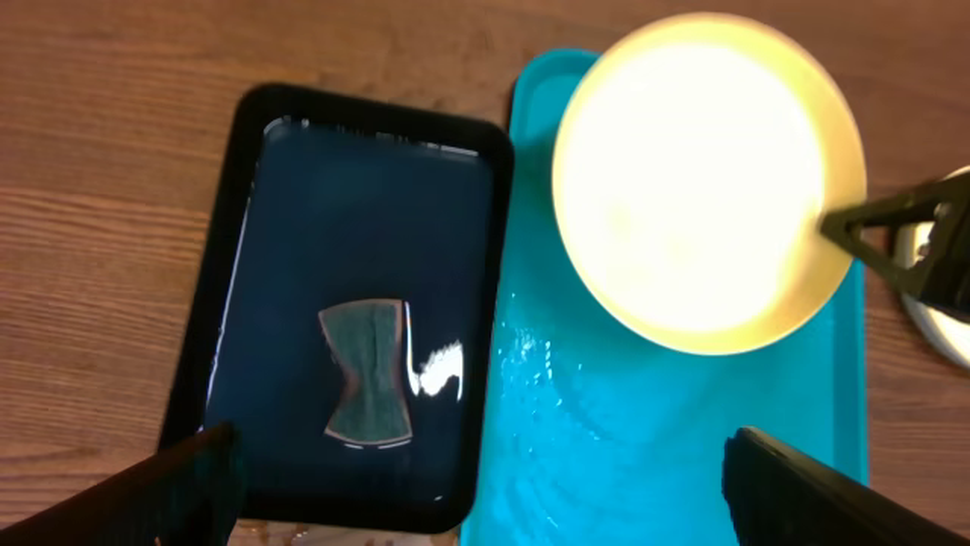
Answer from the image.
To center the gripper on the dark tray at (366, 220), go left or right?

left

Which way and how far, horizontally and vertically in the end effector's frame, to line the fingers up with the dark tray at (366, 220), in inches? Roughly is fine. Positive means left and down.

(3, 2)

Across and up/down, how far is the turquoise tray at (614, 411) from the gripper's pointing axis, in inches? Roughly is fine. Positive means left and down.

(-4, 7)

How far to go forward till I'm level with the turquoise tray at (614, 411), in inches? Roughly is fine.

8

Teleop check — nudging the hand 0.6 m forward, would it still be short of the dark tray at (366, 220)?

nope

